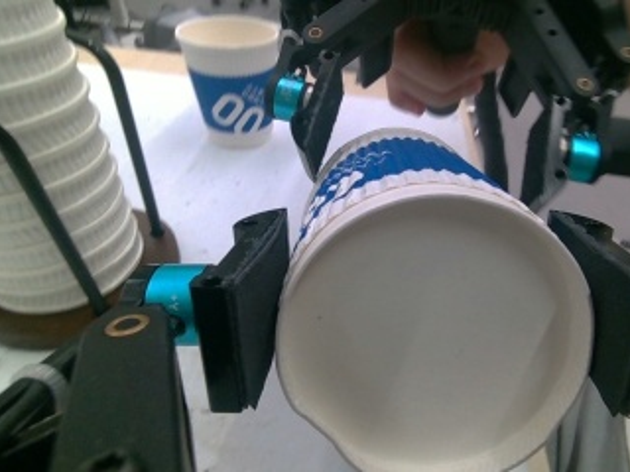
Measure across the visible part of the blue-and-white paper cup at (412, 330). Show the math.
True span ≈ 5.6 cm
Endpoints: (331, 437), (514, 200)
Span in pixels = √((514 − 331)² + (437 − 200)²) = 299 px
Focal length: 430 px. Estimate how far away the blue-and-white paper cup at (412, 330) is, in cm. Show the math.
Depth = focal length × true span / span in pixels = 430 × 5.6 / 299 = 8.1 cm
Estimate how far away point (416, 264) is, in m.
0.073
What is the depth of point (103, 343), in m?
0.061
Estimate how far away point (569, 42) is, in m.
0.149
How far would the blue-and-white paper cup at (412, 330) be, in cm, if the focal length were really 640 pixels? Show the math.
Depth = focal length × true span / span in pixels = 640 × 5.6 / 299 = 12.0 cm
